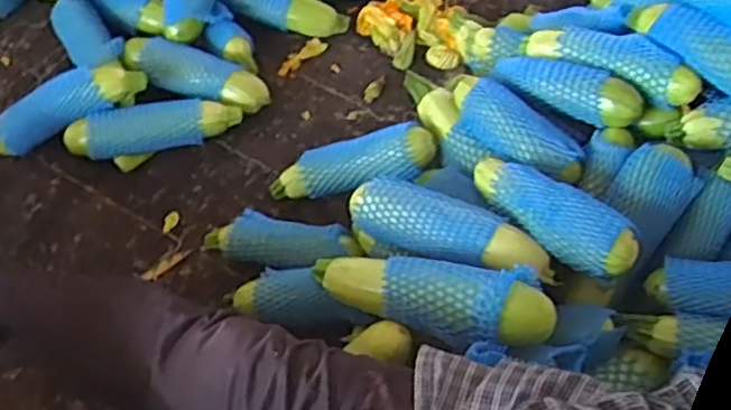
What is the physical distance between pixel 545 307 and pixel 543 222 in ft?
0.334

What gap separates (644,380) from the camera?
74.3cm

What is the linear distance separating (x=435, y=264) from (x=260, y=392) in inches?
9.52

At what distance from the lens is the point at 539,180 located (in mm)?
810

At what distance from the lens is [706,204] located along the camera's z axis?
795mm

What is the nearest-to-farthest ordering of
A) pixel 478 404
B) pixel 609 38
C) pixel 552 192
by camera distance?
pixel 478 404, pixel 552 192, pixel 609 38

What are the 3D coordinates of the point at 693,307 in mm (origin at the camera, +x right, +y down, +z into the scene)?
(337, 106, 752)

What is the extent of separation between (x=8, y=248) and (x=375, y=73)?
59.1 centimetres

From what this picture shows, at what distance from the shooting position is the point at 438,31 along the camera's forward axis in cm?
118.0

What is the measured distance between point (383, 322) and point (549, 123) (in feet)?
1.117

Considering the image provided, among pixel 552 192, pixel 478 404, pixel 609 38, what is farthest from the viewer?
pixel 609 38

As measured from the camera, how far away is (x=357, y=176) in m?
0.964

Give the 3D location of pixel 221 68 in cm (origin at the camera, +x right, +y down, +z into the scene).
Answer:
(-21.0, -19.9, 106.6)

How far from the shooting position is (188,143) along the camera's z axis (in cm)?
104.9

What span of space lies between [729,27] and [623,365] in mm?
398

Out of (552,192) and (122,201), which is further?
(122,201)

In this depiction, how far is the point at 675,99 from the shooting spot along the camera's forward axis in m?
0.866

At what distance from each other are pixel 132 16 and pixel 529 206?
72.3 centimetres

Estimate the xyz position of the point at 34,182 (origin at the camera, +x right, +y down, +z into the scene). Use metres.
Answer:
(-0.470, -0.033, 1.035)

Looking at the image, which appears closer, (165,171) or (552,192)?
(552,192)

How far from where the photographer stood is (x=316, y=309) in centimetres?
82.3

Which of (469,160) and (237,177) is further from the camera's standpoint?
(237,177)

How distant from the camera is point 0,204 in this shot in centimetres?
103.2
